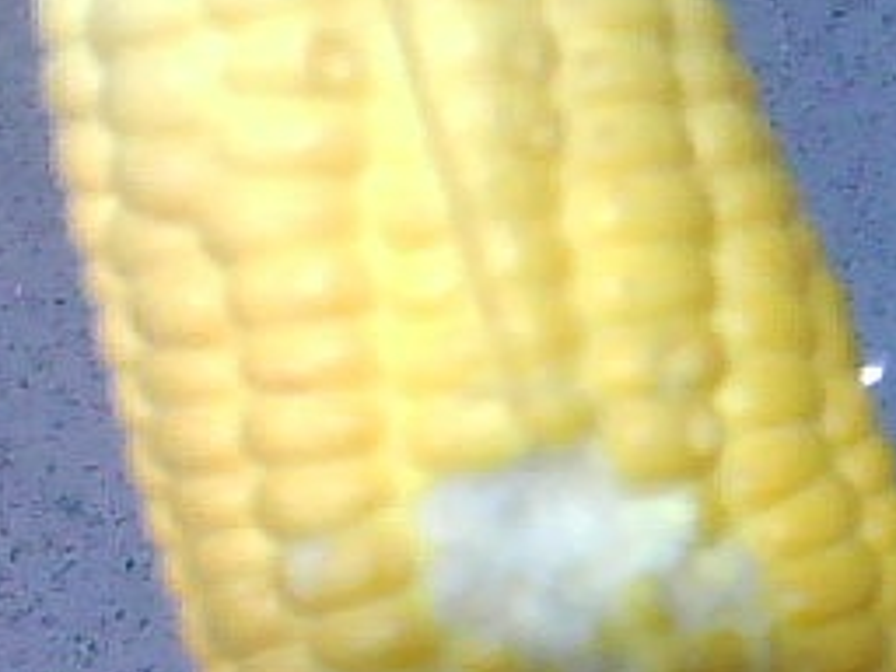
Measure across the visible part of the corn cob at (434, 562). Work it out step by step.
Physical size ≈ 4.1 cm
Edge pixels: (186, 637), (877, 430)
Size in the image = √((877 − 186)² + (637 − 430)²) = 721 px
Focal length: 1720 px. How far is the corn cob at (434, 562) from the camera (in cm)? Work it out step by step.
Distance = focal length × physical size / size in the image = 1720 × 4.1 / 721 = 9.8 cm
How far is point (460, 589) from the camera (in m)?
0.091
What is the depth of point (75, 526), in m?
0.455
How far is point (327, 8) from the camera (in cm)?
8.9
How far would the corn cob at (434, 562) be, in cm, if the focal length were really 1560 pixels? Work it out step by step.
Distance = focal length × physical size / size in the image = 1560 × 4.1 / 721 = 8.9 cm
